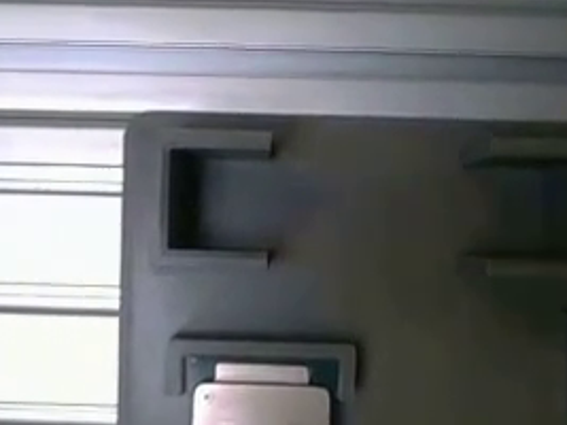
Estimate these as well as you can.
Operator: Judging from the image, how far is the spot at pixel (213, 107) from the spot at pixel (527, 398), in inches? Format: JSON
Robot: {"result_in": 5.4}
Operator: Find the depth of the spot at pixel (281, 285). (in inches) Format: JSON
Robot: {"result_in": 10.5}
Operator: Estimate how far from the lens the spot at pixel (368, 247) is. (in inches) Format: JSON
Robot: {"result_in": 10.6}
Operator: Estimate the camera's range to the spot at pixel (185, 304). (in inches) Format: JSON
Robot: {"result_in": 10.5}
